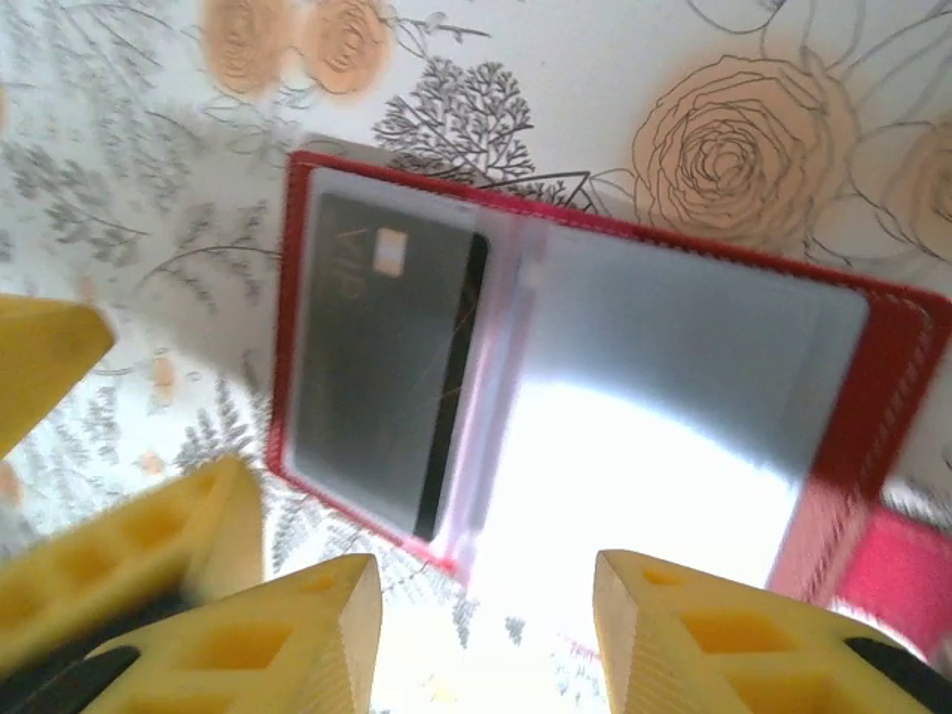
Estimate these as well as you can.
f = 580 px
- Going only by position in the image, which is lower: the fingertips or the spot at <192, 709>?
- The spot at <192, 709>
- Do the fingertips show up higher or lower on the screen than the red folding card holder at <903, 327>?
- Lower
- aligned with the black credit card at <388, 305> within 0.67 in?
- No
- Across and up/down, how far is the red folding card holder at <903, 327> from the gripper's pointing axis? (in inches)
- 2.9 in right, 1.3 in up
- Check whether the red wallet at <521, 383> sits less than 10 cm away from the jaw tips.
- Yes
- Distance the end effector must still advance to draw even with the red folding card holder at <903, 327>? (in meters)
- 0.025 m
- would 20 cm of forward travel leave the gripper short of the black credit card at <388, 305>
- No
